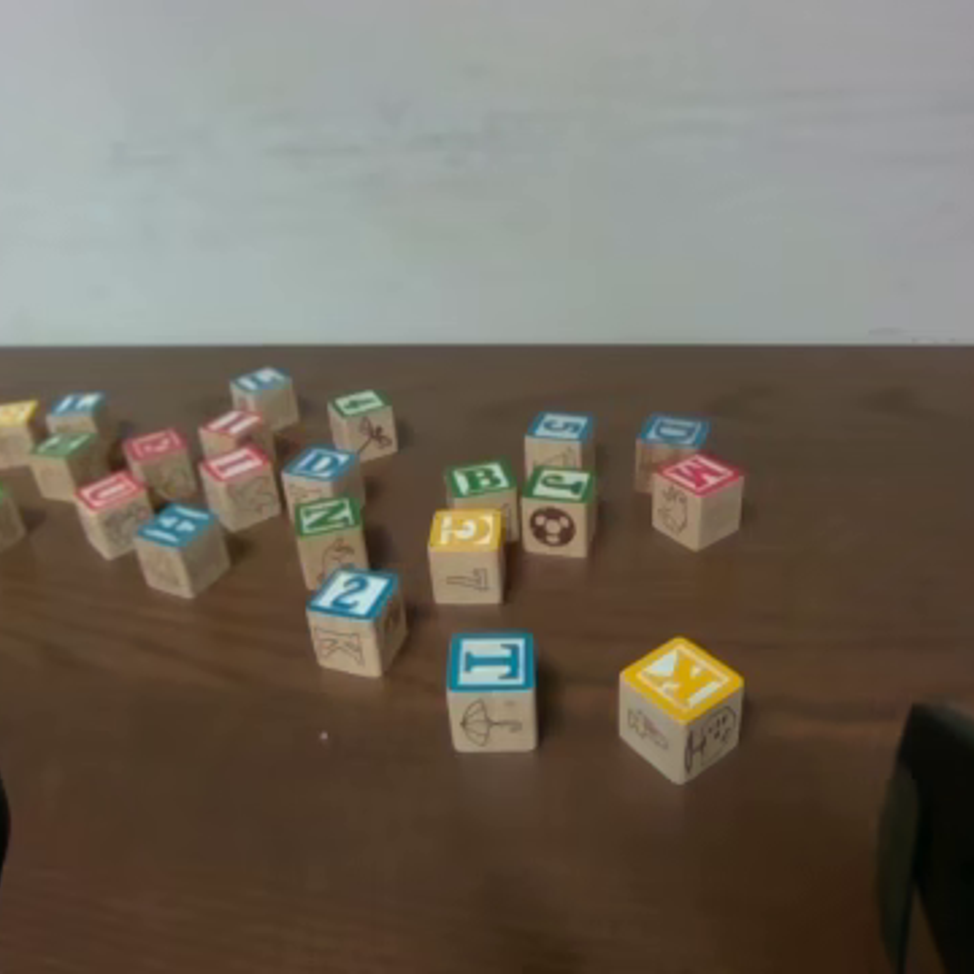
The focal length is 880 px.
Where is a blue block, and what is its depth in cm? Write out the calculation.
Location: (493, 677)
Opposite edges: (492, 631), (492, 750)
Size in the image = 750 - 631 = 119 px
Physical size ≈ 4.2 cm
Distance from the camera = focal length · physical size / size in the image = 880 · 4.2 / 119 = 31.1 cm
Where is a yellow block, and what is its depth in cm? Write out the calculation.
Location: (680, 707)
Opposite edges: (628, 666), (732, 749)
Size in the image = √((732 - 628)² + (749 - 666)²) = 133 px
Physical size ≈ 4.5 cm
Distance from the camera = focal length · physical size / size in the image = 880 · 4.5 / 133 = 29.8 cm
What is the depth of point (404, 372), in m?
0.610
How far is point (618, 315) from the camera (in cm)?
60.4
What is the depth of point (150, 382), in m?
0.638
